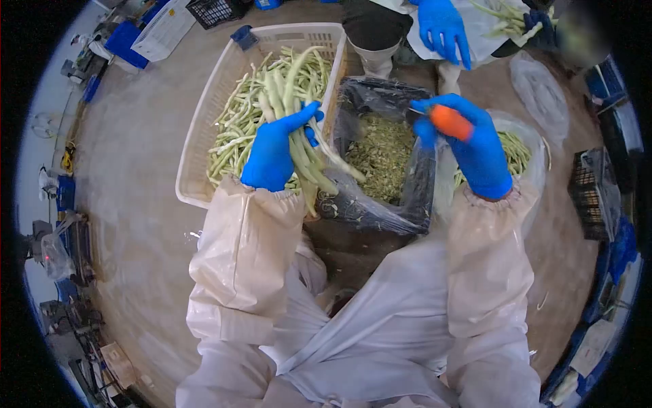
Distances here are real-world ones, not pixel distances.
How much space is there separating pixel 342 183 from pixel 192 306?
415mm

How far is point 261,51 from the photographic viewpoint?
55.0 centimetres

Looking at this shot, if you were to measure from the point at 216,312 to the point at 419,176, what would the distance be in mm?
567

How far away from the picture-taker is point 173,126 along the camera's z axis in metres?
1.086

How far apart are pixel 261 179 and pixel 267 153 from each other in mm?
32

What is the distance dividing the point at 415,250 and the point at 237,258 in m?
0.334

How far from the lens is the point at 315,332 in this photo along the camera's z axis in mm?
358

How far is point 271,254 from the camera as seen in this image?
24.6 cm

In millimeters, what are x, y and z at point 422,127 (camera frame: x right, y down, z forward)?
(95, -83, 194)

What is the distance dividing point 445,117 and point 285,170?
19.8 centimetres

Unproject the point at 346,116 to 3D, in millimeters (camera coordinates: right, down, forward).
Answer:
(42, -254, 553)

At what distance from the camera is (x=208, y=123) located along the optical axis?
1.681 feet

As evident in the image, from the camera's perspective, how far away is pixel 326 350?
321 mm

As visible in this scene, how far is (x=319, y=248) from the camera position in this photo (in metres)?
0.754

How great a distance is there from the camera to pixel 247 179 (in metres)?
0.230

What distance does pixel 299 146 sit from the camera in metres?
0.271

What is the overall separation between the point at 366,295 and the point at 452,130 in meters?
0.330

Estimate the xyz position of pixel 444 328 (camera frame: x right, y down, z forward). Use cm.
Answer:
(19.9, 21.6, 28.3)
